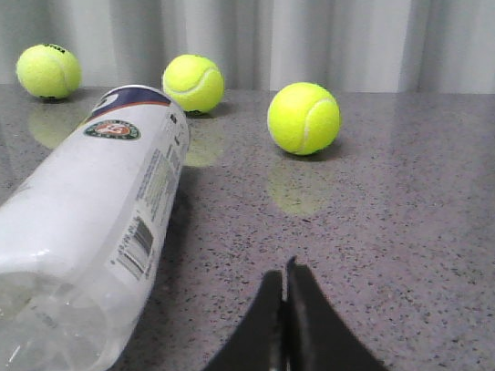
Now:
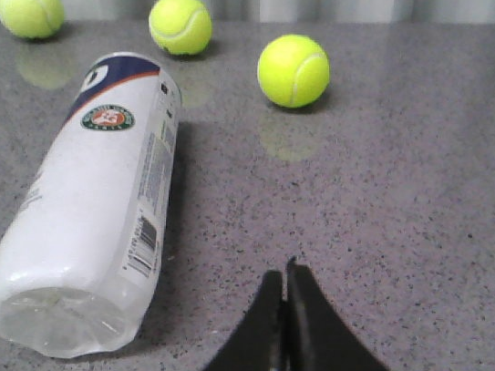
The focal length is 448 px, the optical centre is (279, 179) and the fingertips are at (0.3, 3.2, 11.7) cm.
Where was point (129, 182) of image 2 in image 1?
[127, 182]
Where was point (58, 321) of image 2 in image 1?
[27, 330]
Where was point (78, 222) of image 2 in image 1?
[66, 209]
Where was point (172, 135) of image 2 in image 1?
[178, 161]
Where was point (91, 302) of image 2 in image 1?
[69, 299]
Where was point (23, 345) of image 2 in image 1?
out of view
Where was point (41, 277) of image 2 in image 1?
[15, 259]
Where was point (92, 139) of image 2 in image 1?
[93, 143]
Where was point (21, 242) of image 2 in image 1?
out of view
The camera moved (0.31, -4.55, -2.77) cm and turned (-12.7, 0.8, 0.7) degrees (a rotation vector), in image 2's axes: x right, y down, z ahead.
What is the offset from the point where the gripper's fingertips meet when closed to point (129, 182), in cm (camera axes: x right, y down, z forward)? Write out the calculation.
Same point in image 1: (127, 182)
Lens distortion: small
With the camera's turn undone = (127, 182) rotated by (12.7, -0.8, -0.7) degrees = (116, 83)
Disparity in y = 83 - 182 = -99 px
Pixels from centre = 83 - 179 = -96 px
Depth = (focal length * move down - pixels from centre * move ahead) / disparity = (448 * (-4.55) - (-96) * (-2.77)) / (-99) = (-2038.4 - 265.92) / (-99) = -2304.32 / (-99) = 23.3 cm
Right of the camera = (x - centre x) * depth / focal length = (129 - 279) * 23.3 / 448 = -7.8 cm
Down from the camera = (y - centre y) * depth / focal length = (182 - 179) * 23.3 / 448 = 0.2 cm
From the fingertips = (right, down, depth) - fingertips = (-7.8, 0.2, 23.3) - (0.3, 3.2, 11.7) = (-8.1, -3.0, 11.6) cm
Between the fingers? no
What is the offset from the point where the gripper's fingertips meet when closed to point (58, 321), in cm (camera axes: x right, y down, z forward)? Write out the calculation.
Same point in image 1: (27, 330)
Lens distortion: small
With the camera's turn undone = (27, 330) rotated by (12.7, -0.8, -0.7) degrees = (32, 229)
Disparity in y = 229 - 321 = -92 px
Pixels from centre = 229 - 179 = 50 px
Depth = (focal length * move down - pixels from centre * move ahead) / disparity = (448 * (-4.55) - 50 * (-2.77)) / (-92) = (-2038.4 - (-138.5)) / (-92) = -1899.9 / (-92) = 20.7 cm
Right of the camera = (x - centre x) * depth / focal length = (58 - 279) * 20.7 / 448 = -10.2 cm
Down from the camera = (y - centre y) * depth / focal length = (321 - 179) * 20.7 / 448 = 6.6 cm
From the fingertips = (right, down, depth) - fingertips = (-10.2, 6.6, 20.7) - (0.3, 3.2, 11.7) = (-10.5, 3.4, 9.0) cm
Between the fingers? no
